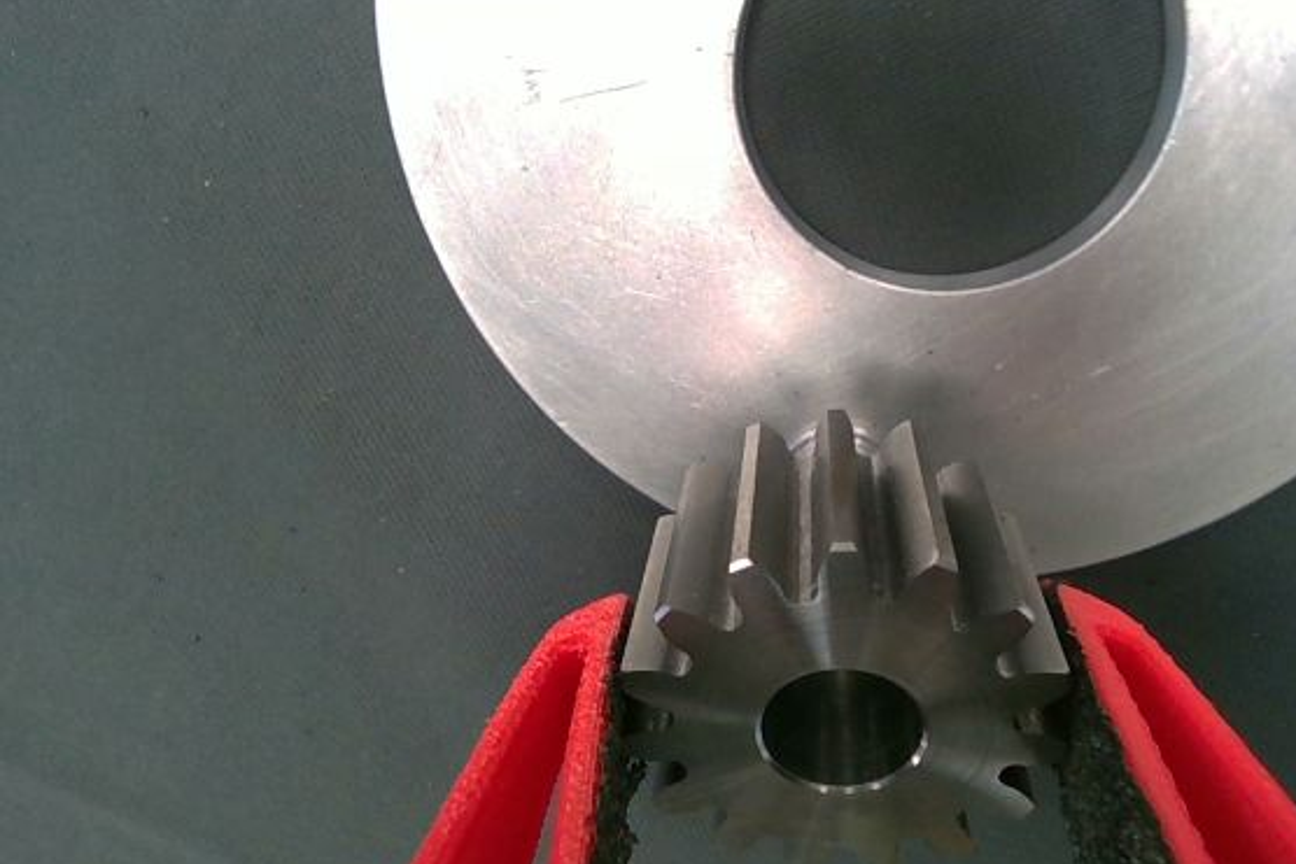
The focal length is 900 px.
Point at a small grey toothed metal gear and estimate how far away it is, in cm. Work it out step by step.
Position in the image: (847, 664)
Edge pixels: (634, 616), (1065, 665)
Apparent span = √((1065 − 634)² + (665 − 616)²) = 434 px
True span ≈ 3.9 cm
Distance = focal length × true span ÷ apparent span = 900 × 3.9 ÷ 434 = 8.1 cm
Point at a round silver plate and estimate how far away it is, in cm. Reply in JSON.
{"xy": [1287, 257], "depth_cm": 10.4}
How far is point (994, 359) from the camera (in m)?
0.113
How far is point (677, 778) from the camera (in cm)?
9.0
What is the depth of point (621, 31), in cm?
10.1
